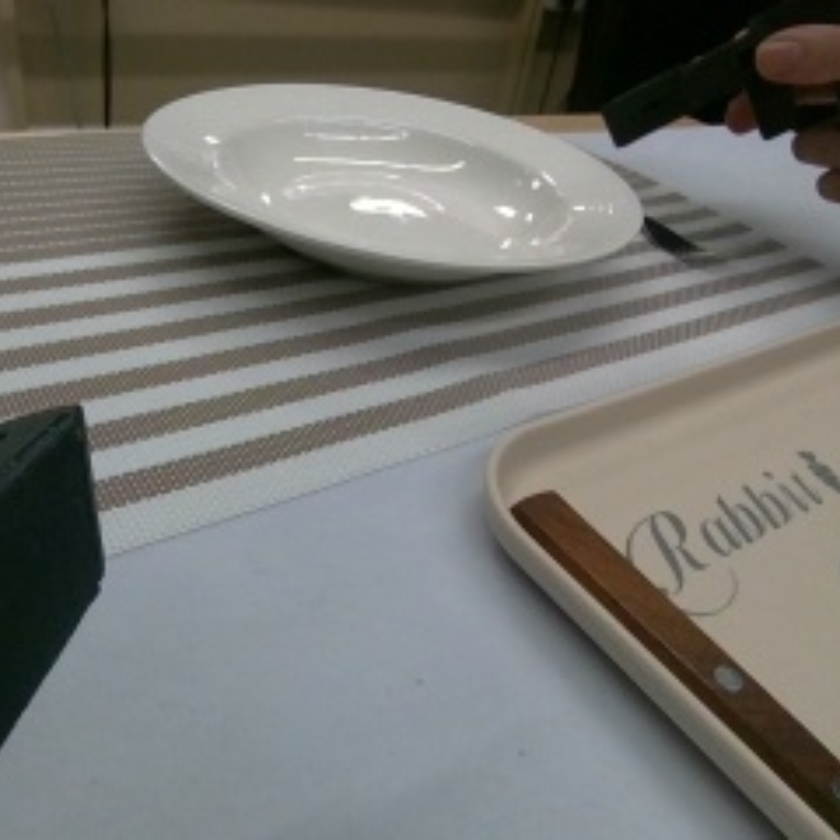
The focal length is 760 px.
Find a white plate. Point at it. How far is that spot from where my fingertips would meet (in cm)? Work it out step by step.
Where the fingertips would meet: at (459, 433), depth ≈ 11.2 cm
White plate: at (404, 183), depth ≈ 38.0 cm
Ahead = object depth - fingertip depth = 38.0 - 11.2 = 26.8 cm
Right of the fingertips ≈ -0.4 cm
Down from the fingertips ≈ -12.0 cm
Straight-line distance = sqrt(ahead^2 + right^2 + down^2) = sqrt(26.8^2 + (-0.4)^2 + (-12.0)^2) = 29.4 cm
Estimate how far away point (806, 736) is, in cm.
15.1
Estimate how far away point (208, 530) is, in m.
0.19
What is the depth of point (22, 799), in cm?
13.0
